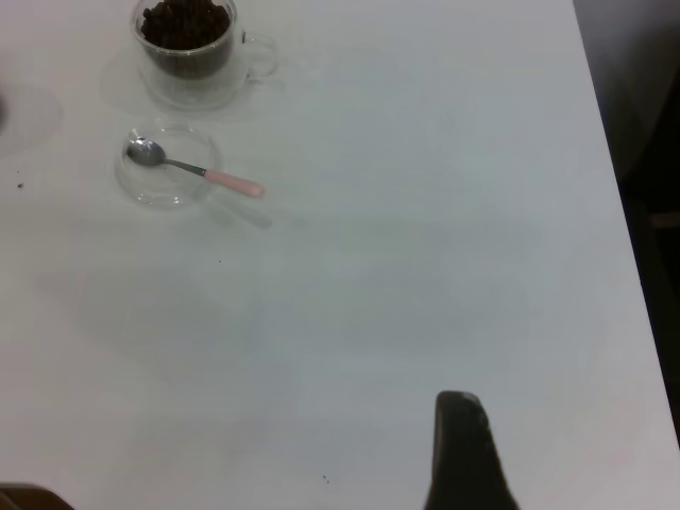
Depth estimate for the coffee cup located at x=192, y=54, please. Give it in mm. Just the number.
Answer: 539
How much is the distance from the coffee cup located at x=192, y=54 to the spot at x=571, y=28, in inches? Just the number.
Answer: 14.9
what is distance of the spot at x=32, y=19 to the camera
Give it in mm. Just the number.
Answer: 635
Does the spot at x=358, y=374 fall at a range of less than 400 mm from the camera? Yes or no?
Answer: no
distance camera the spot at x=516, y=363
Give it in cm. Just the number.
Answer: 48.5
